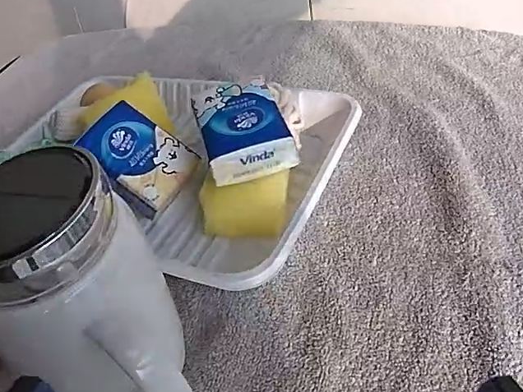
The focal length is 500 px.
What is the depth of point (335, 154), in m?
0.318
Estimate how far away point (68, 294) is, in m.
0.176
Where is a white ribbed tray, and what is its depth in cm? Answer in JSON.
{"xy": [219, 257], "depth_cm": 30.8}
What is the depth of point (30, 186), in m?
0.188
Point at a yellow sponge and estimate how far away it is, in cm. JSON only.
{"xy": [246, 209], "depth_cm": 30.6}
